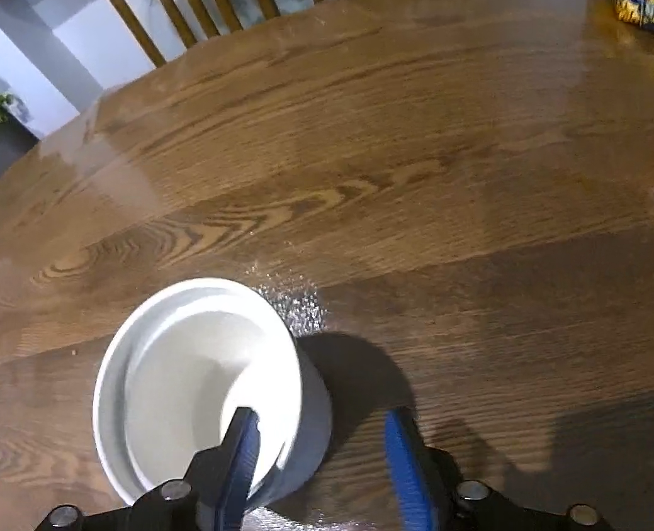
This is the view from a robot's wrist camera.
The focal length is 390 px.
Input: How far does the round wooden table near 419,151 lie from the point of view of this shot, in metres? Just the number.
Output: 0.211
Input: depth from camera for pixel 600,203
Report lengths in metres. Just the number.
Output: 0.167
Input: Depth to pixel 106,337, please. Report lengths in metres. Just the number.
Output: 0.214
Input: Camera-wise, pixel 472,21 or pixel 443,91, which is closer?
Output: pixel 443,91
Input: Could you estimate how far pixel 79,285 is from the camera, in metres? Just the number.
Output: 0.246
